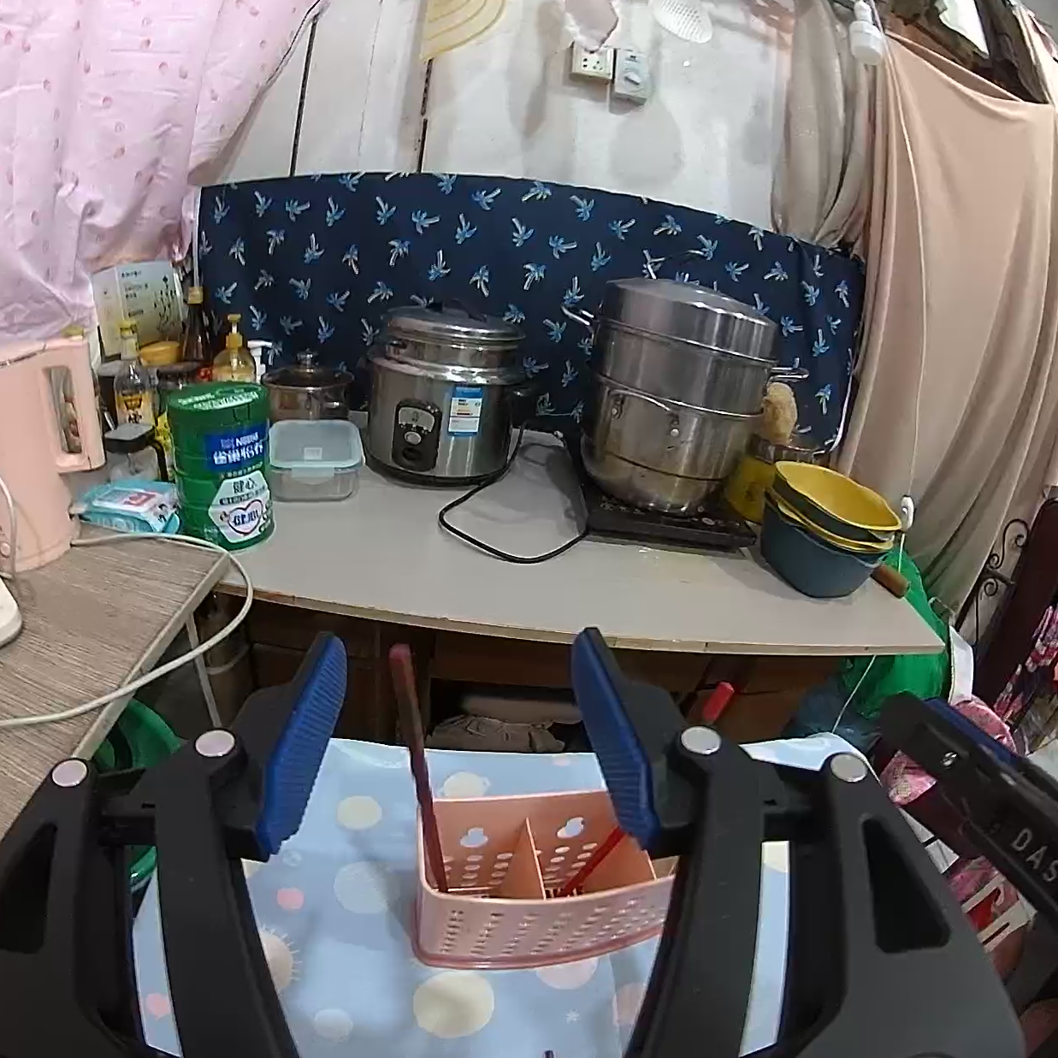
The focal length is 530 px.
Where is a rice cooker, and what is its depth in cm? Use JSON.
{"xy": [444, 409], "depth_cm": 76.2}
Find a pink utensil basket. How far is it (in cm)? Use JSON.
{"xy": [542, 913], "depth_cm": 20.1}
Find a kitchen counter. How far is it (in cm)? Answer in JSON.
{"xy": [542, 580], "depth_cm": 63.4}
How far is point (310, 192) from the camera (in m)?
0.885
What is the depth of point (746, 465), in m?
0.841
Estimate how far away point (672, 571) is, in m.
0.682
